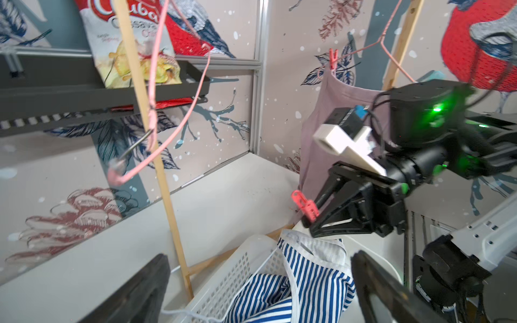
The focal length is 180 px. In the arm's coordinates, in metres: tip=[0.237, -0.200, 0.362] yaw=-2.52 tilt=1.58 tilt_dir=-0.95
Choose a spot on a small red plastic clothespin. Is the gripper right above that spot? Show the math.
Small red plastic clothespin: pixel (306, 204)
Where the gripper would land: below the image
Error right in the image ≈ 0.064 m
Error up in the image ≈ 0.115 m
Image right, in the arm's axes = (cos(yaw), sin(yaw)) = (cos(-2.52), sin(-2.52)) = (-0.813, -0.582)
Image up, in the arm's axes = (-sin(yaw), cos(yaw)) = (0.582, -0.813)
Move = error right × image right + error up × image up = 0.064 × (-0.813, -0.582) + 0.115 × (0.582, -0.813) = (0.015, -0.131) m
Target = tip + move = (0.237, -0.200) + (0.015, -0.131) = (0.252, -0.331) m
Distance to move = √(0.015² + (-0.131)²) = 0.132 m
Lined up (within 0.02 m)? 0.132 ≥ 0.02, so no
